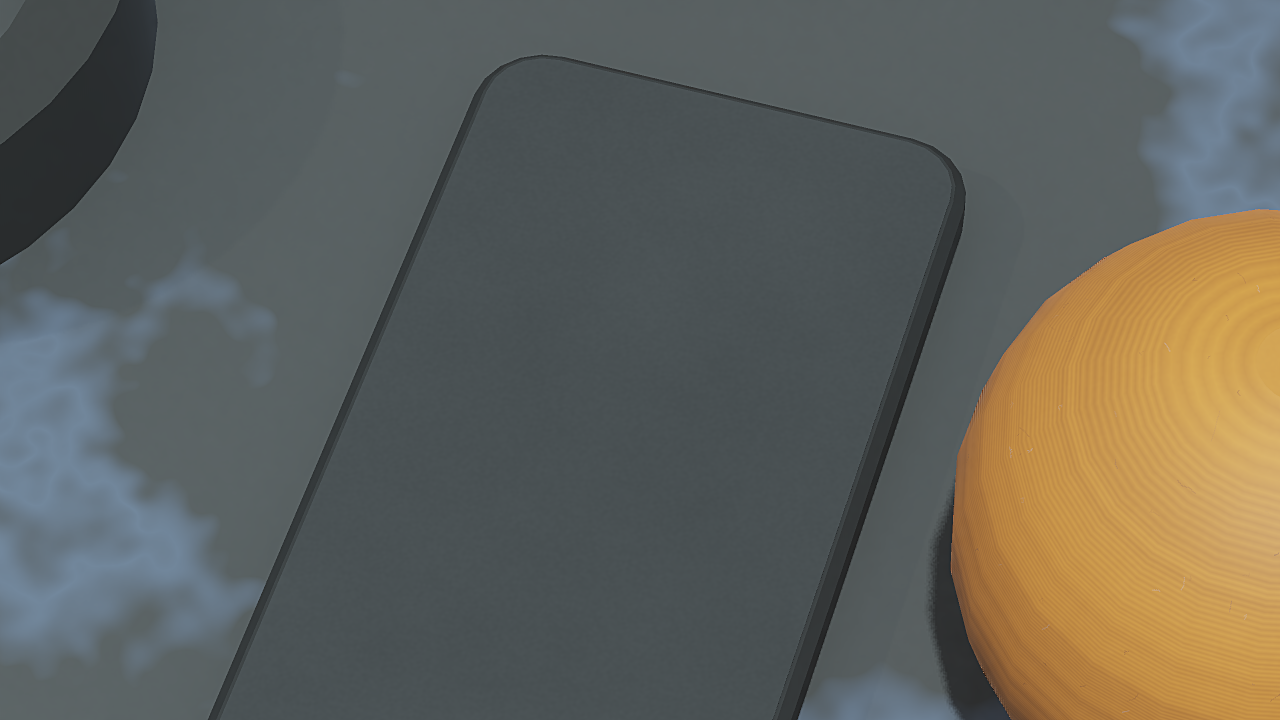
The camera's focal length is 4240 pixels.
camera-to-point at <382, 209> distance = 0.595 meters
the point at <805, 620> camera depth = 0.545 meters
the point at <767, 449> camera range = 0.560 meters
the point at <18, 163> distance from viewpoint = 0.578 meters
the point at <103, 53> distance from lens = 0.585 meters
the point at <339, 581> z-depth = 0.550 meters
the point at <745, 413> depth from viewpoint = 0.564 meters
